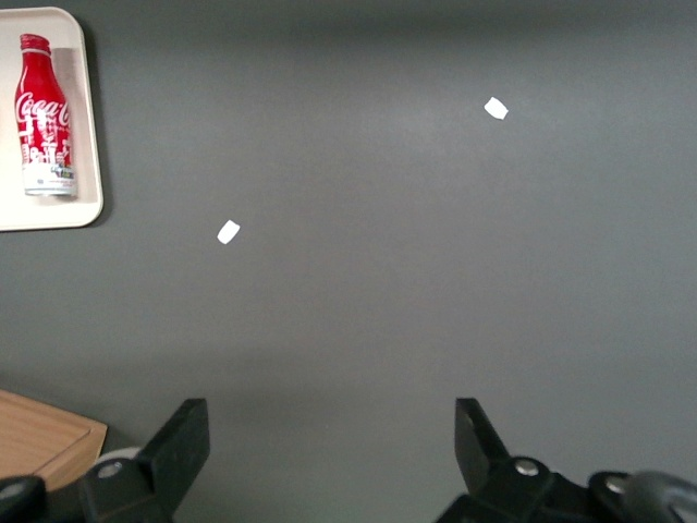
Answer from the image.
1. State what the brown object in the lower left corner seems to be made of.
It seems to be made of wood.
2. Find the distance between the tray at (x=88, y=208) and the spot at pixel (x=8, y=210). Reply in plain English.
About 4.2 inches apart.
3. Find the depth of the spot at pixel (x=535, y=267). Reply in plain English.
I'd say 21.9 inches.
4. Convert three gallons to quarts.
12 quarts
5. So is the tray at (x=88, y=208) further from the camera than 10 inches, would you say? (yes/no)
Yes.
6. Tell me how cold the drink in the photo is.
Can't tell from the photo.
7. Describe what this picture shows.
A red Coca-Cola bottle lies on a pale tray on a grey surface with two small white pieces, while black gripper fingers and the corner of a wooden object show at the bottom.
